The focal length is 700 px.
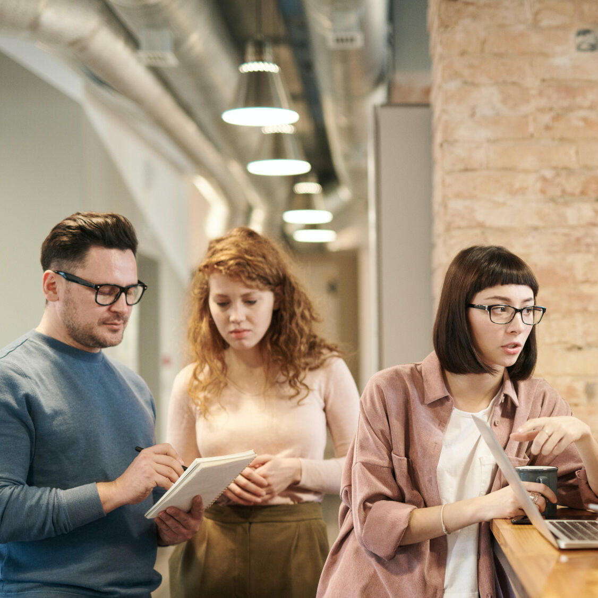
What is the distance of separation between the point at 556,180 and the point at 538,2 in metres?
0.68

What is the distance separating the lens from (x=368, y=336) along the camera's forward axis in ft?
33.9

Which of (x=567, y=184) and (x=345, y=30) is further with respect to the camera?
(x=345, y=30)

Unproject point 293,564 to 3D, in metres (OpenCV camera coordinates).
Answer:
(-0.02, 0.81, 2.12)

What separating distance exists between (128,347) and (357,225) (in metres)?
5.81

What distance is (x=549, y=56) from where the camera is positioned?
8.59ft

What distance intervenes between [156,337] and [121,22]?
12.4 feet

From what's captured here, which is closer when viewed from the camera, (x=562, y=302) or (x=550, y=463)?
(x=550, y=463)

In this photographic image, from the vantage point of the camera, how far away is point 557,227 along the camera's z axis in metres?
2.59

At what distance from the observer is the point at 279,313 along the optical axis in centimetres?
235

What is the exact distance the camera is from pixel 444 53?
103 inches

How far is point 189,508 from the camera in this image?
1.91m

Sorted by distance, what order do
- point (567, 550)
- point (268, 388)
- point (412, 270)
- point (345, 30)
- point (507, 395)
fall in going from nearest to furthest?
point (567, 550)
point (507, 395)
point (268, 388)
point (412, 270)
point (345, 30)

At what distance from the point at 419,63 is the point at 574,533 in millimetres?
2815

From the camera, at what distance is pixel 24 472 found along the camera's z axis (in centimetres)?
161

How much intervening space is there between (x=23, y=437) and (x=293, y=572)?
0.95 meters

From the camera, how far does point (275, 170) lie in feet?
14.3

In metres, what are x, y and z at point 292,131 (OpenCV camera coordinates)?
(-0.05, -1.32, 5.50)

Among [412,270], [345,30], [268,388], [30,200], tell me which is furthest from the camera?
[30,200]

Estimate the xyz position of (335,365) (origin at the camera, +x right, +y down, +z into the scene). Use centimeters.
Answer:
(12, 22, 231)

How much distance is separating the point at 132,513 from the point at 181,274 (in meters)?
6.28

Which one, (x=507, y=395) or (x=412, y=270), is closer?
(x=507, y=395)

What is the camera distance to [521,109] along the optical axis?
2.62 meters
